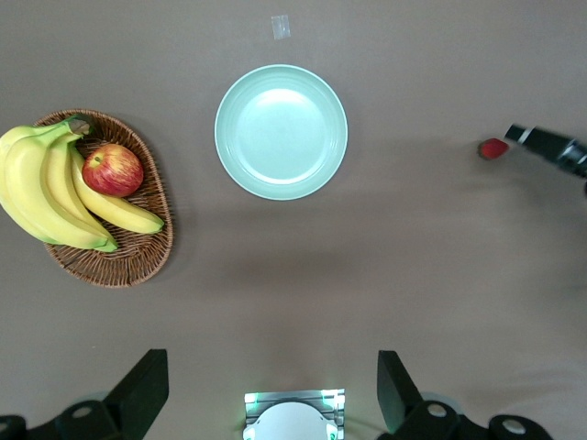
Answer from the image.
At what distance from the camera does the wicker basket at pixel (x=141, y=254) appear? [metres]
0.582 metres.
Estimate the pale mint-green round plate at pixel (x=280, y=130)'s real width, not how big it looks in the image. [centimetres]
19.7 centimetres.
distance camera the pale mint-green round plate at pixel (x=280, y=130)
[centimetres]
54.6 centimetres.
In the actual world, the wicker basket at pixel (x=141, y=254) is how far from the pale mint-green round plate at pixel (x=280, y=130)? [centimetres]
30.2 centimetres.
